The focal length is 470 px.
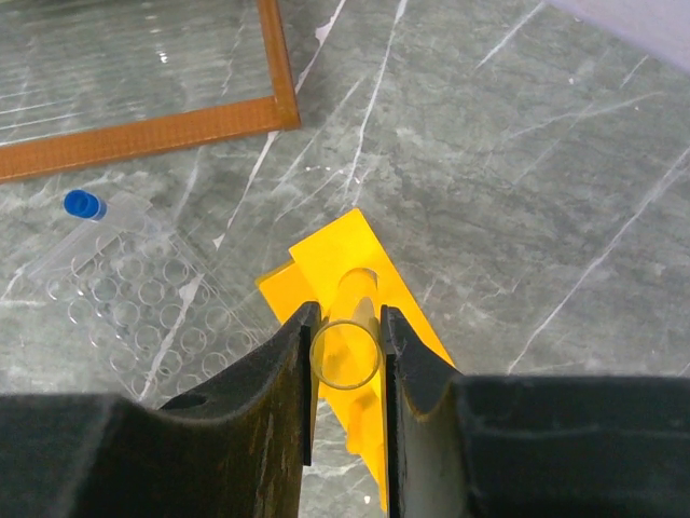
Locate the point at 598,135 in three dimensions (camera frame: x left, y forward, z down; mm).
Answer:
(-175, 310, -85)

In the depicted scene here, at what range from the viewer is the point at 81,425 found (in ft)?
0.112

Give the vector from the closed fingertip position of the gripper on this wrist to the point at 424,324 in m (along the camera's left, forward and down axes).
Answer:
(-0.035, 0.071, 0.013)

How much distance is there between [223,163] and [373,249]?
14.6cm

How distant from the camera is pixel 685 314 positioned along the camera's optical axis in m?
0.305

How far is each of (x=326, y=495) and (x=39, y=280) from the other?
9.25 inches

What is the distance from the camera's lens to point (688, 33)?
0.304 meters

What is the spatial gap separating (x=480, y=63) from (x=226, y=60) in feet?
0.561

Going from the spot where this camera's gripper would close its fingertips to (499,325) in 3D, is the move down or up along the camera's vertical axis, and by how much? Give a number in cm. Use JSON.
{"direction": "down", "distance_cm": 2.6}

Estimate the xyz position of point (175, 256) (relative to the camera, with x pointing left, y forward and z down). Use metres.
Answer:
(0.111, 0.313, -0.002)

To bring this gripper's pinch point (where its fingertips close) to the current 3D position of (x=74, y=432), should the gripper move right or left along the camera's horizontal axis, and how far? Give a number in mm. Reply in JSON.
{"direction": "left", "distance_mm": 22}

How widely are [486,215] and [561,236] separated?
5.3cm

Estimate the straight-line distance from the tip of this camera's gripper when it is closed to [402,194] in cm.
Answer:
17.8

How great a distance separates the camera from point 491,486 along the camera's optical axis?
1.40 inches

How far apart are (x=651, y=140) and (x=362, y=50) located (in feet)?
0.685

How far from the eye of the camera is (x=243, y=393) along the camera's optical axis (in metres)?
0.080

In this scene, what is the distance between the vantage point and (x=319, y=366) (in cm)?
13.0

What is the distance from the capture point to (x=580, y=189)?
1.015 feet

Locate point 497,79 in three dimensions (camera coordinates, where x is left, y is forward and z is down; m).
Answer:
(-0.105, 0.313, -0.123)

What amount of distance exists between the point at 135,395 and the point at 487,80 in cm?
31.5

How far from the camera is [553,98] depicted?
0.312m

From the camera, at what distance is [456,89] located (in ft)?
1.030
